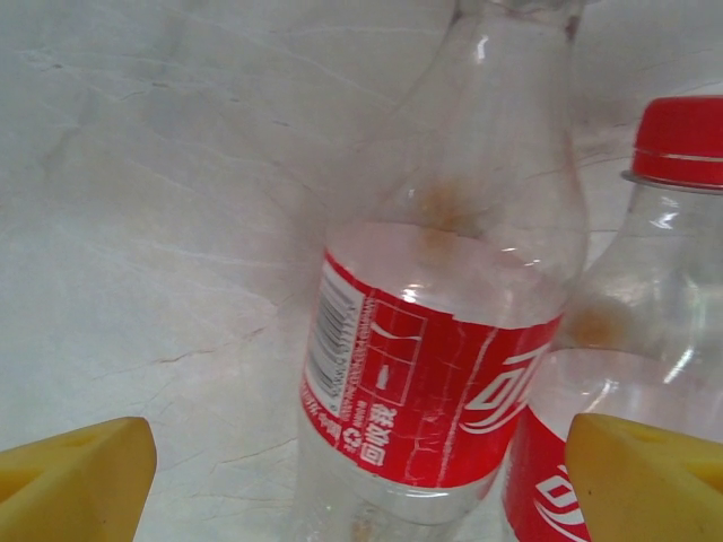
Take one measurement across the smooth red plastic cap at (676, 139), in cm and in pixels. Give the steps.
Actual size ~ 1.8 cm
Edge pixels: (676, 97), (676, 185)
Size in the image = 185 - 97 = 88 px
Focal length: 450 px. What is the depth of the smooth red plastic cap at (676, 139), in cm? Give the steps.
Distance from the camera = focal length * actual size / size in the image = 450 * 1.8 / 88 = 9.2 cm
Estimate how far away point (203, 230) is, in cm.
15.1
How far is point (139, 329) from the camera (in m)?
0.168
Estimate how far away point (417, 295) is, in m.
0.089
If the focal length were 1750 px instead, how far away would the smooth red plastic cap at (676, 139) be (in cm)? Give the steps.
Distance from the camera = focal length * actual size / size in the image = 1750 * 1.8 / 88 = 35.8 cm
